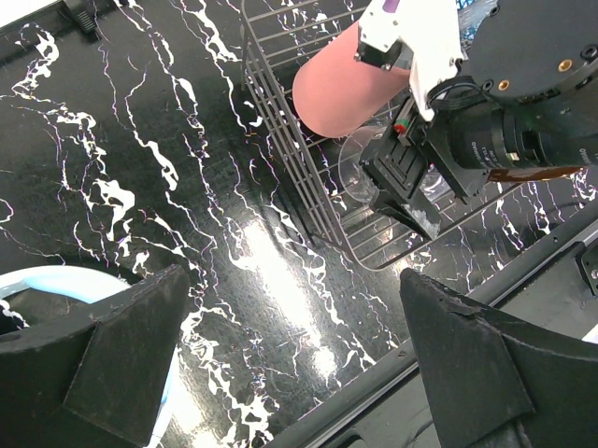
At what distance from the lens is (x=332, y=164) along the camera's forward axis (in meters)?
0.418

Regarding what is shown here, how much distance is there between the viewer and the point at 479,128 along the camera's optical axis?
229 millimetres

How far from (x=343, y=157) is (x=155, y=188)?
0.682ft

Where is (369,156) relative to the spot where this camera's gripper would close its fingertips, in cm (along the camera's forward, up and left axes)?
(9.2, 6.6, -4.8)

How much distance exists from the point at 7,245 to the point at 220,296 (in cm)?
19.0

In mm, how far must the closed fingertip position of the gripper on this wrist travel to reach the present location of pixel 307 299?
257

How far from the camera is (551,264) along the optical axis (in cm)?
52.5

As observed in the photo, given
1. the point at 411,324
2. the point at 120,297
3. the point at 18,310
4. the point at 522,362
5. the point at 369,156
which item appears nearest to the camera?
the point at 522,362

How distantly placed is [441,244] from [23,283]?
17.14 inches

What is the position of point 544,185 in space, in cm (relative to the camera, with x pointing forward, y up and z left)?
(52.9, 6.2, -35.8)

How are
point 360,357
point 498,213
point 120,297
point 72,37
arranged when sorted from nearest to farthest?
1. point 120,297
2. point 72,37
3. point 360,357
4. point 498,213

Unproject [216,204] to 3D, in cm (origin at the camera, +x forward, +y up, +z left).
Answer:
(37.3, 2.3, 8.6)

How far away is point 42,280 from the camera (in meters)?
0.282

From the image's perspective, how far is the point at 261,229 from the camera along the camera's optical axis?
15.21 inches

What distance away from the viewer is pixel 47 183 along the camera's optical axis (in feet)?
1.064

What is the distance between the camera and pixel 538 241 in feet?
1.703

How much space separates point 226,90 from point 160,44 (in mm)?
77

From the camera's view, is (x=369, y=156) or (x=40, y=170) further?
(x=40, y=170)

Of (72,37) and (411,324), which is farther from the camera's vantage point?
(72,37)

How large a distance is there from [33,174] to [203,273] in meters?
0.175

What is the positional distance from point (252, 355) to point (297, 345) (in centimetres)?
4.9

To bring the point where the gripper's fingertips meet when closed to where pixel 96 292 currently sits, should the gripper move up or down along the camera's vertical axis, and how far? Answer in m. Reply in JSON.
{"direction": "down", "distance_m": 0.034}

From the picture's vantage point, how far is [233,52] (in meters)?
0.388

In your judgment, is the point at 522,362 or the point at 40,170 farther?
the point at 40,170

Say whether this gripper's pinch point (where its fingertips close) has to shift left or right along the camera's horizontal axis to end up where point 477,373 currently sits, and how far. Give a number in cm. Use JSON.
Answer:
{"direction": "right", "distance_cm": 4.5}

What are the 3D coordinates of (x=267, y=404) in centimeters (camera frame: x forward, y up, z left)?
(37.7, -18.5, 3.4)

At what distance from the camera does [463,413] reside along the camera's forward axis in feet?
0.311
